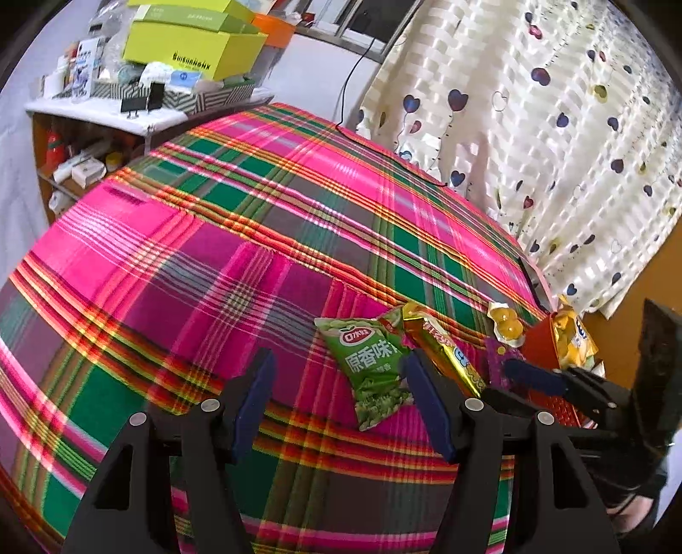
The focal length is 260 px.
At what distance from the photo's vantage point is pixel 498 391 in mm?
139

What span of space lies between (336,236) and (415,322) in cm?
10.9

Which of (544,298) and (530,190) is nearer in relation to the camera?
(544,298)

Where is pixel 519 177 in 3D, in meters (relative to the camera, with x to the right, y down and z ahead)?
(0.528, -0.318, 0.584)

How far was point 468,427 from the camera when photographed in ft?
0.21

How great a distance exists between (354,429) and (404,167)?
533 millimetres

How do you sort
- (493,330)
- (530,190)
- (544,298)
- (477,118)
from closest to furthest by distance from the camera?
(493,330), (544,298), (477,118), (530,190)

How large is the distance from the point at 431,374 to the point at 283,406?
0.274 ft

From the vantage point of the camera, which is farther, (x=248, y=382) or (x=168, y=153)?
(x=168, y=153)

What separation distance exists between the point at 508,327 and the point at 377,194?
0.25 meters

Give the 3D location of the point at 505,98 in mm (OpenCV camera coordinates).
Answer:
(399, -448, 408)

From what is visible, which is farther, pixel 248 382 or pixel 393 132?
pixel 393 132

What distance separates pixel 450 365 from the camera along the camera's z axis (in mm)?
177

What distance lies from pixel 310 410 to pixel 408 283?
0.16 metres

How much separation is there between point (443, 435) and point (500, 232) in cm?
69.4

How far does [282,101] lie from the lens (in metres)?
0.62

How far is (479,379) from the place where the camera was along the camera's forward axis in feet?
0.58

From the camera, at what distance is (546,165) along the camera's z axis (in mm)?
532

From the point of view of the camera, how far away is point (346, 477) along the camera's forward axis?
0.12 m

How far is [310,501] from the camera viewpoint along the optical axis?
0.332ft

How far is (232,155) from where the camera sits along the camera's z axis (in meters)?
0.26

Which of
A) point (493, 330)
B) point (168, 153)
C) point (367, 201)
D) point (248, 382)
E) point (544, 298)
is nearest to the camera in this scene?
point (248, 382)

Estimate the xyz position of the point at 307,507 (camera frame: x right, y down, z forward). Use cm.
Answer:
(-1.6, 11.4, 9.9)
